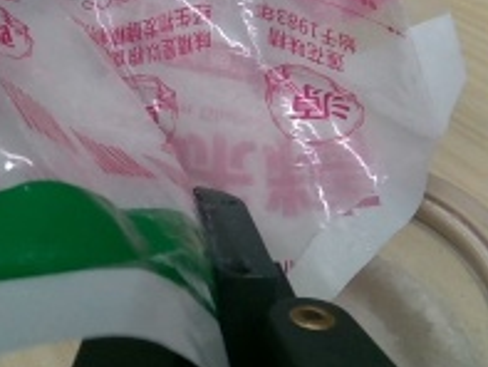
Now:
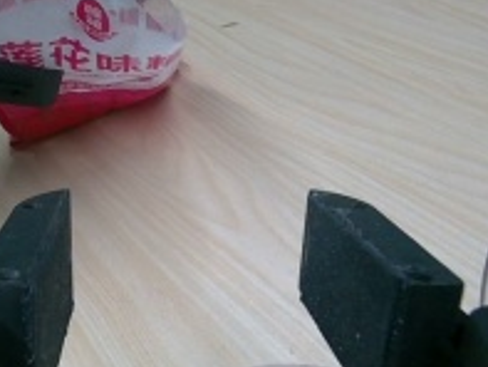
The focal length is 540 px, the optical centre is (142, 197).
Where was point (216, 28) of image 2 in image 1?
out of view
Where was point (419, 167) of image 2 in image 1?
out of view
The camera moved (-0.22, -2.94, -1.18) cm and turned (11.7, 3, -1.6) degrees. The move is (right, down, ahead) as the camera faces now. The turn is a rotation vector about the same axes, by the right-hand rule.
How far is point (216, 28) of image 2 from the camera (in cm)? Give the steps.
In image 1: out of view, so can't triangulate
Depth ≈ 47.0 cm
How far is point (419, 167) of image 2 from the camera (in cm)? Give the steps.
In image 1: out of view, so can't triangulate
Depth ≈ 31.1 cm
